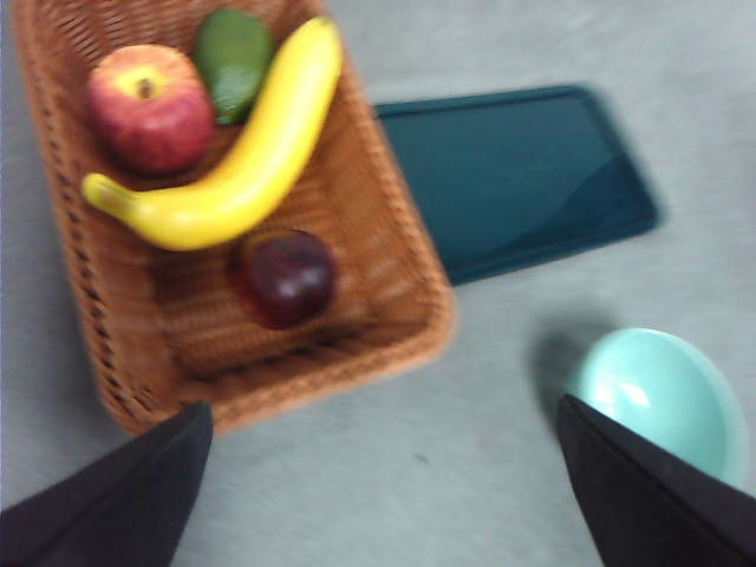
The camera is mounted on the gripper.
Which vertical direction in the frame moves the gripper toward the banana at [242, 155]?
up
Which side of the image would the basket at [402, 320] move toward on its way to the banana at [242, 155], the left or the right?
left
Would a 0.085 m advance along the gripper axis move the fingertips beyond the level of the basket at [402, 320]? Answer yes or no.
no
